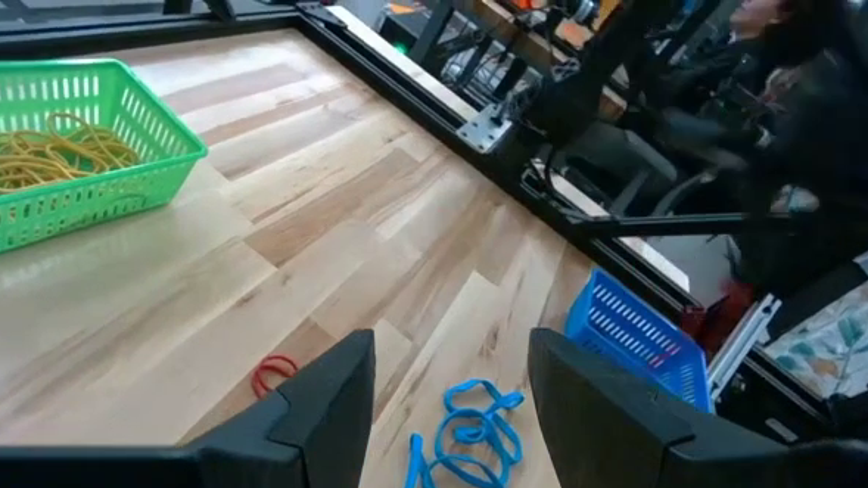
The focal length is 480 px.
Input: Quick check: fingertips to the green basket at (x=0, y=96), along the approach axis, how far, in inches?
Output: Around 9.3 inches forward.
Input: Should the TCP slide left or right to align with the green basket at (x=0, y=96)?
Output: Left for the green basket at (x=0, y=96).
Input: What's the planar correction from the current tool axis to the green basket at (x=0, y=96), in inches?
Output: Move the gripper 11.3 inches left and 2.2 inches up.
